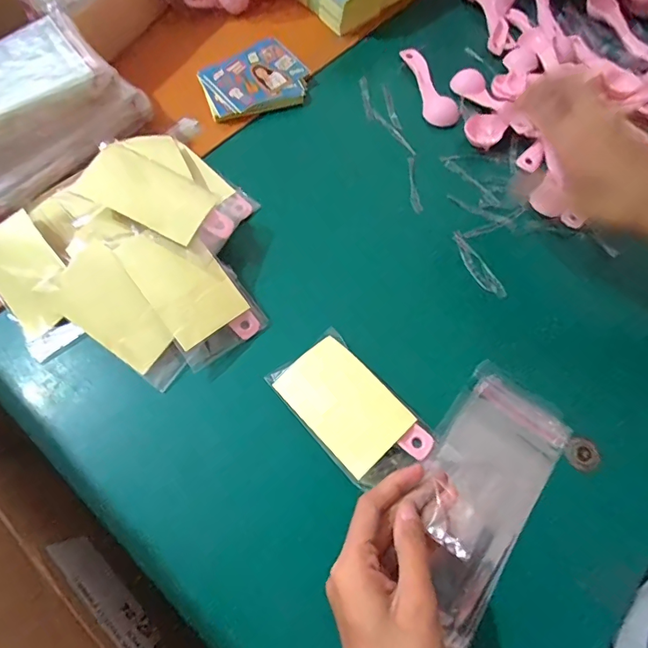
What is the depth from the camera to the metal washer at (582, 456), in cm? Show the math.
Edges: (564, 454), (600, 454)
Real span parallel to the image plane ≈ 2.6 cm
Span in pixels = 600 − 564 = 36 px
Focal length ≈ 420 px
Depth = focal length × real span / span in pixels = 420 × 2.6 / 36 = 30.3 cm
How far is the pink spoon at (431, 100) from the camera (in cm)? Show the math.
Edges: (399, 52), (451, 126)
Real span parallel to the image plane ≈ 9.8 cm
Span in pixels = √((451 − 399)² + (126 − 52)²) = 90 px
Depth = focal length × real span / span in pixels = 420 × 9.8 / 90 = 45.7 cm
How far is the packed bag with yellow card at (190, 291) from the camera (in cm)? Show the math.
Edges: (145, 230), (217, 332)
Real span parallel to the image plane ≈ 9.8 cm
Span in pixels = √((217 − 145)² + (332 − 230)²) = 125 px
Depth = focal length × real span / span in pixels = 420 × 9.8 / 125 = 32.9 cm
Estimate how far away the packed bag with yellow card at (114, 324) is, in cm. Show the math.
Edges: (71, 259), (164, 390)
Real span parallel to the image plane ≈ 12.1 cm
Span in pixels = √((164 − 71)² + (390 − 259)²) = 161 px
Depth = focal length × real span / span in pixels = 420 × 12.1 / 161 = 31.6 cm
